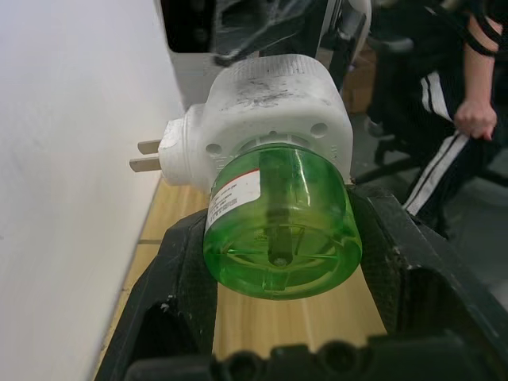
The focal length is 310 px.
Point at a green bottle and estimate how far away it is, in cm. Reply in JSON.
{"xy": [307, 222], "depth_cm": 7.4}
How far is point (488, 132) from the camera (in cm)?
82.0
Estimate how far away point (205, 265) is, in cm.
8.4
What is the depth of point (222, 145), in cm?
9.9
